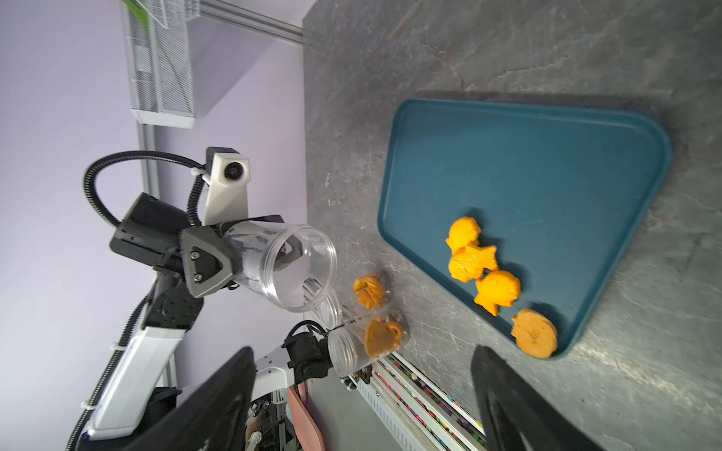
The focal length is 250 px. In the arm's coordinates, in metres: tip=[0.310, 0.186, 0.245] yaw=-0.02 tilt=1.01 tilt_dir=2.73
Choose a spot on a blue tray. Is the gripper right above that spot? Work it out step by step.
Blue tray: pixel (555, 176)
Spot straight below the gripper: (584, 262)
Error right in the picture: about -0.028 m
Error up in the picture: about 0.070 m
Picture right, in the arm's axes = (cos(yaw), sin(yaw)) = (cos(-0.02), sin(-0.02)) = (1.000, -0.020)
Picture up, in the arm's axes = (-sin(yaw), cos(yaw)) = (0.020, 1.000)
Move = error right * picture right + error up * picture up = -0.028 * (1.000, -0.020) + 0.070 * (0.020, 1.000) = (-0.027, 0.071) m
Target = tip + move = (0.310, 0.186) + (-0.027, 0.071) = (0.283, 0.257) m
Distance to move = sqrt((-0.027)^2 + 0.071^2) = 0.076 m
Lined up (within 0.02 m)? 0.076 >= 0.02, so no
